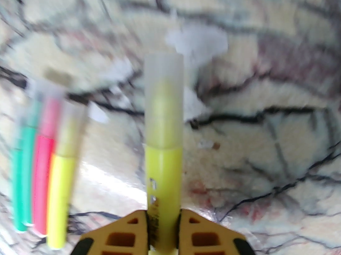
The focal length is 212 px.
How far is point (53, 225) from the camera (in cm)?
12.1
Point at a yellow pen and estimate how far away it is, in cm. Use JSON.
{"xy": [164, 175], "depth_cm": 7.7}
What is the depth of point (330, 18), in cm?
10.1
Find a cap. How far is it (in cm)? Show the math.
Location: (164, 94)
Edges: (145, 100), (182, 100)
Span in pixels = 182 - 145 = 37 px
True span: about 1.4 cm
Depth = focal length * true span / span in pixels = 212 * 1.4 / 37 = 8.0 cm
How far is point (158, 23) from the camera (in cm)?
12.2
